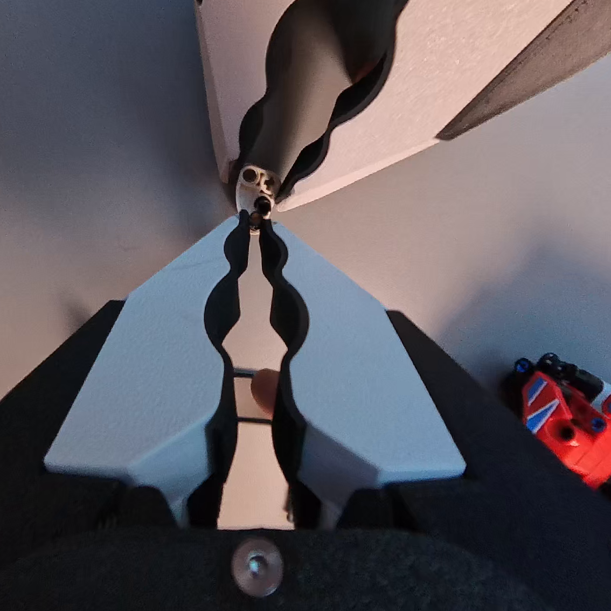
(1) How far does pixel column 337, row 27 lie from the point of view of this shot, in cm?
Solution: 14.0 centimetres
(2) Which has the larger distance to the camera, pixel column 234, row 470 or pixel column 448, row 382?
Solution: Pixel column 234, row 470
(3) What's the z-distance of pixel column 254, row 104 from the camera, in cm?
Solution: 11.1 centimetres
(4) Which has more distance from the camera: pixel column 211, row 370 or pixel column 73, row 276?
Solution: Pixel column 73, row 276
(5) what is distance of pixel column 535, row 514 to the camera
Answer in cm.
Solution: 6.6 centimetres
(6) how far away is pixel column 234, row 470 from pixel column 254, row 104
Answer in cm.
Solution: 16.5 centimetres
